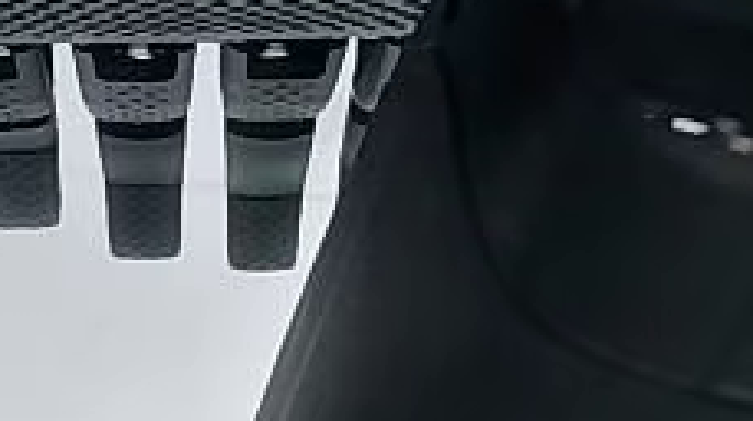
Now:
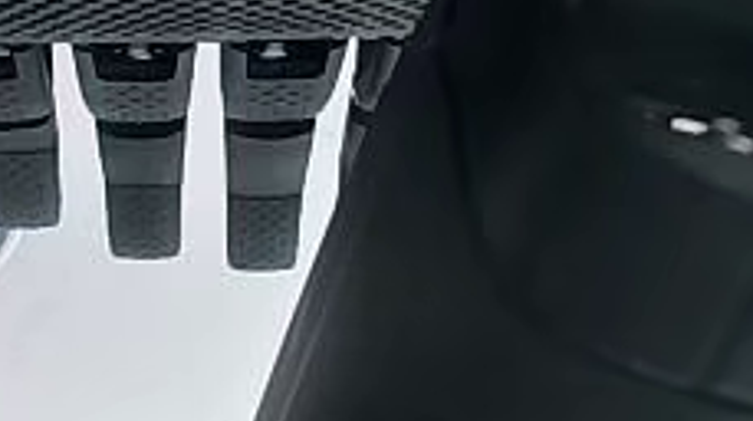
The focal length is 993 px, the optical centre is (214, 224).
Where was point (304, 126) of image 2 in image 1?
on the gripper
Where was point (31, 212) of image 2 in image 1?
on the gripper
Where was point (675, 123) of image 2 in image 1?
on the gripper
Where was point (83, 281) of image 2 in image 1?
out of view
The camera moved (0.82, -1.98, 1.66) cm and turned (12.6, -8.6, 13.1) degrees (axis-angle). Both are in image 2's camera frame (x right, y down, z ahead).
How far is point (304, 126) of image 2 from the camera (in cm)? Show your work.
Match in image 1: it moves with the camera, so can't triangulate
Depth ≈ 17.3 cm
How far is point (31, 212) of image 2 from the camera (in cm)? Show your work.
Match in image 1: it moves with the camera, so can't triangulate
Depth ≈ 20.1 cm
